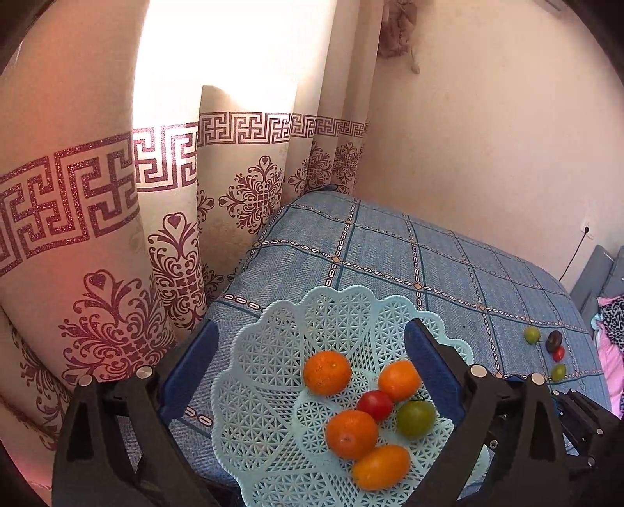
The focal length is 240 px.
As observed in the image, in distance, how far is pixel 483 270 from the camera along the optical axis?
40.1 centimetres

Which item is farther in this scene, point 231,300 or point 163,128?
point 231,300

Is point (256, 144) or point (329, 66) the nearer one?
point (256, 144)

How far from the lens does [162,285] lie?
19.7 cm

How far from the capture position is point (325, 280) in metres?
0.308

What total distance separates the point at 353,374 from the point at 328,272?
5.75 inches

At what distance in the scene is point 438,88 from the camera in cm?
79.0

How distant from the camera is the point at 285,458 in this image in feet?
0.415

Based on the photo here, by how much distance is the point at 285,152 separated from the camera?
383mm

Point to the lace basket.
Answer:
[272,351]

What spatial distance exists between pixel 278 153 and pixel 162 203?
0.249 m

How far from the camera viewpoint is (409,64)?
2.534ft

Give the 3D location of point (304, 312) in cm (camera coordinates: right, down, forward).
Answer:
(-0.4, 5.0, 20.3)

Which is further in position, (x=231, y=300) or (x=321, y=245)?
(x=321, y=245)

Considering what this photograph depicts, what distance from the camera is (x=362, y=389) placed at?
0.189 m

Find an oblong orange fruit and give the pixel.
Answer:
(381,467)

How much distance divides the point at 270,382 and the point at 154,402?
0.422ft

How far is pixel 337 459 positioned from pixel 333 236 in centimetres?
32.1

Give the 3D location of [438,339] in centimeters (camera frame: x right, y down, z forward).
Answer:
(12.5, 8.1, 19.8)
